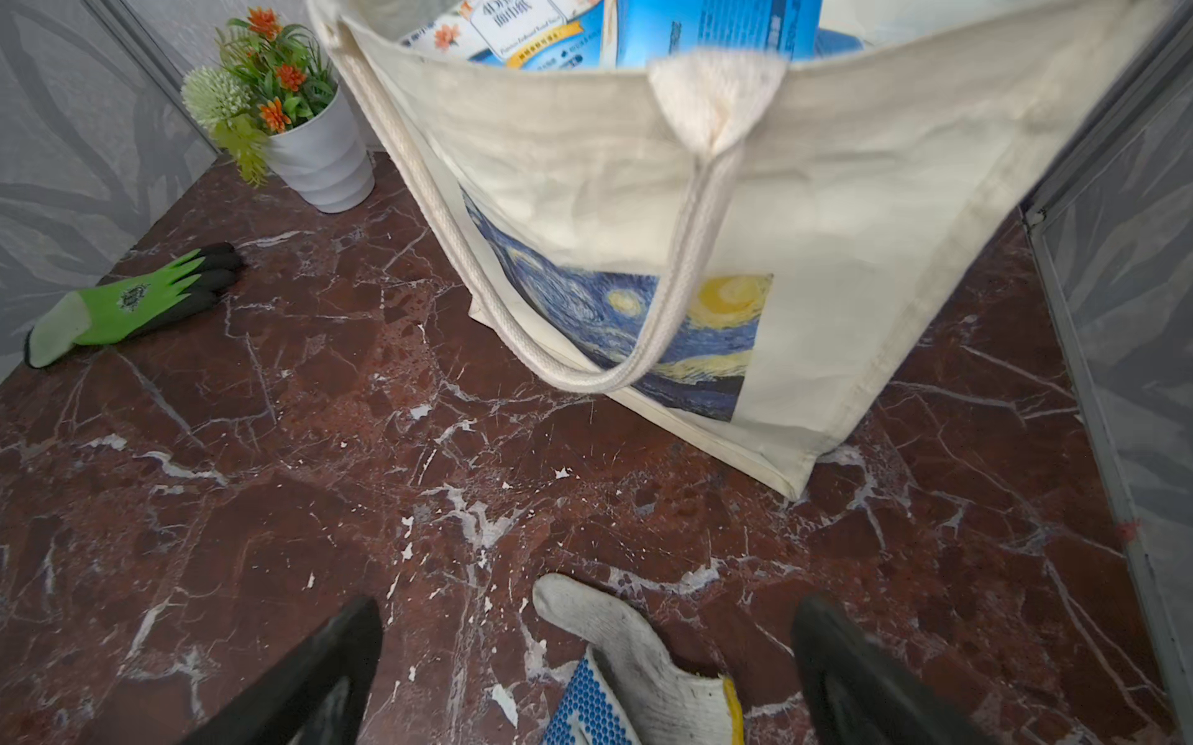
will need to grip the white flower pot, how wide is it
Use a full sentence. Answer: The real width of the white flower pot is roughly 11.0 cm.
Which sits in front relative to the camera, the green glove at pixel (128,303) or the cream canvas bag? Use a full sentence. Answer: Comparing the green glove at pixel (128,303) and the cream canvas bag, the smaller distance from the camera belongs to the cream canvas bag.
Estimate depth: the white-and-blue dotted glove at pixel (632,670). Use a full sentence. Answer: The depth of the white-and-blue dotted glove at pixel (632,670) is 28.8 cm.
